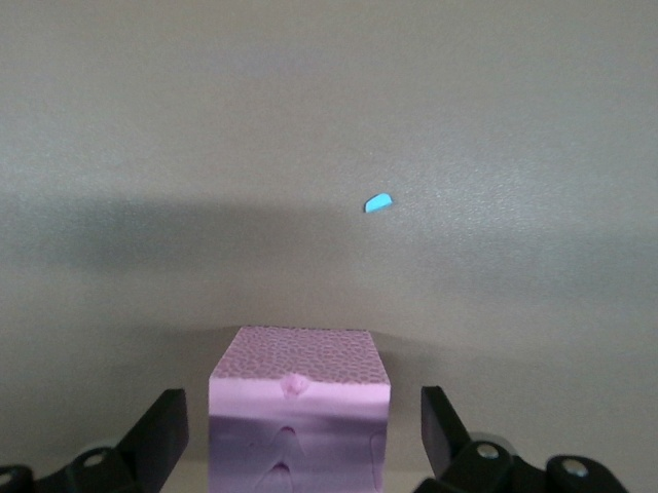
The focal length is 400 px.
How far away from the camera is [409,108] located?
0.180 meters

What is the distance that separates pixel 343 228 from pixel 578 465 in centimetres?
12.1

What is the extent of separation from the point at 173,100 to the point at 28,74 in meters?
0.064

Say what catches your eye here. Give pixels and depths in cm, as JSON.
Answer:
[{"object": "tiny blue crumb", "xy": [377, 202], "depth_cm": 18.1}, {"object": "pink block", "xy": [301, 411], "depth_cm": 12.9}]

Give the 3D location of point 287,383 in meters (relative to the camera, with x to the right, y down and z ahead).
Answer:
(-0.014, 0.044, 0.130)

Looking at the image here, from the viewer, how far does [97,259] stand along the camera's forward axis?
181 millimetres

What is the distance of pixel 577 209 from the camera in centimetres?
18.6

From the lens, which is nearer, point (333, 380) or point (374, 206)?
point (333, 380)

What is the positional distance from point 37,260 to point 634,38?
0.292m

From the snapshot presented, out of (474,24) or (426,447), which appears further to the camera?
(474,24)

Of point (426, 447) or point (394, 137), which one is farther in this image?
point (394, 137)

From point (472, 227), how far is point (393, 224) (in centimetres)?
3.7

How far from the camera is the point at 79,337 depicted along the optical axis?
0.601 feet

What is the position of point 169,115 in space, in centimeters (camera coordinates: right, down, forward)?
(-7.3, -5.9, 17.7)

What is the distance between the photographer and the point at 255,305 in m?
0.185

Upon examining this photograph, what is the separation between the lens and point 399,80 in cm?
17.9

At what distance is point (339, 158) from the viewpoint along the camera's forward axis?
0.593 feet

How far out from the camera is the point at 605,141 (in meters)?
0.184
